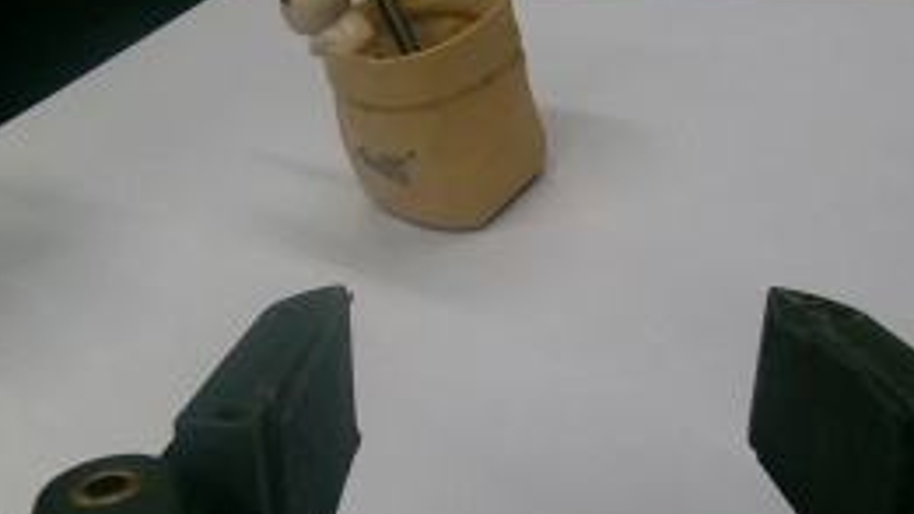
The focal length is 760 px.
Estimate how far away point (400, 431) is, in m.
0.240
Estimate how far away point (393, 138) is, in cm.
28.1
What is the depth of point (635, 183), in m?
0.304
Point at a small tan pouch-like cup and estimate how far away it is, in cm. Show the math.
Position in the image: (435, 110)
Edge pixels: (340, 130), (527, 84)
Span in the image = √((527 - 340)² + (130 - 84)²) = 193 px
True span ≈ 7.5 cm
Depth = focal length · true span / span in the image = 760 · 7.5 / 193 = 29.5 cm
